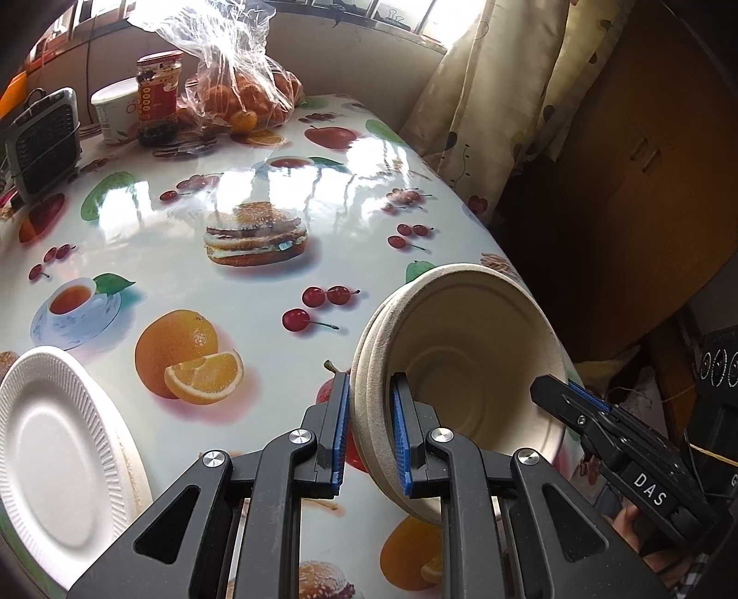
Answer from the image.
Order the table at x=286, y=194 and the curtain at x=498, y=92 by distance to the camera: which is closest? The table
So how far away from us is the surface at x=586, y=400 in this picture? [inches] 4.5 inches
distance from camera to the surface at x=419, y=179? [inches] 14.4 inches
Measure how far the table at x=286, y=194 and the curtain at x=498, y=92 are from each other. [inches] 17.9 inches
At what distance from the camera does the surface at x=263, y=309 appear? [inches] 7.8 inches
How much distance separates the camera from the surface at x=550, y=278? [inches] 31.4 inches
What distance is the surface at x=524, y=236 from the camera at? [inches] 33.3 inches
